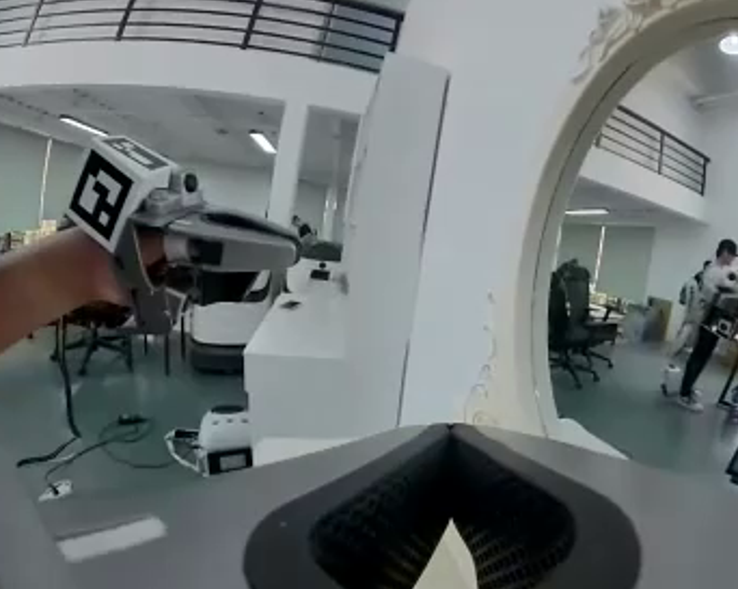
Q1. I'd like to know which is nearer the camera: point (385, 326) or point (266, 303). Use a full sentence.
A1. Depth-wise, of point (385, 326) and point (266, 303), the nearer is point (385, 326).

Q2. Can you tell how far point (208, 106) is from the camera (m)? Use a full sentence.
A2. From where the picture was taken, point (208, 106) is about 3.3 m away.

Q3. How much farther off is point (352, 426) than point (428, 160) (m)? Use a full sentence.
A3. Relative to point (428, 160), point (352, 426) is further back by 0.2 m.

